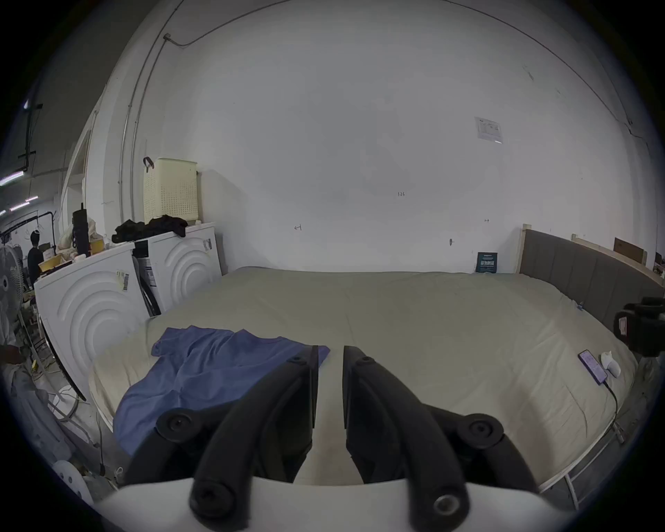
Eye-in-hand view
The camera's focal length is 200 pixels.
What's the z-distance of the surface at (228, 263) from the camera?
1. 0.689 metres
2. 2.821 metres
3. 1.394 metres
4. 0.340 metres
-> 3. 1.394 metres
How far is it from the surface at (482, 170) over to the surface at (446, 153)?
1. 0.136 metres
2. 0.275 metres
-> 2. 0.275 metres
Range to the surface at (482, 170)?
1. 0.920 metres
2. 0.559 metres
3. 0.206 metres
4. 0.340 metres
-> 1. 0.920 metres
What's the z-distance of the surface at (366, 221) from the camera?
1. 1.148 metres
2. 2.496 metres
-> 1. 1.148 metres
The surface at (366, 221) to the surface at (492, 239), how far?
1. 1.450 metres
2. 2.385 metres
3. 0.882 metres
-> 3. 0.882 metres
I want to know how far the surface at (467, 130) is from the surface at (228, 263).
1. 1.120 metres
2. 1.954 metres
3. 0.641 metres
4. 3.411 metres
-> 2. 1.954 metres
what depth is the surface at (467, 130) at
1. 0.524 metres
2. 0.859 metres
-> 2. 0.859 metres
Need the farther of the surface at (371, 297) and the surface at (446, 153) from the camera.
1. the surface at (446, 153)
2. the surface at (371, 297)
-> 1. the surface at (446, 153)
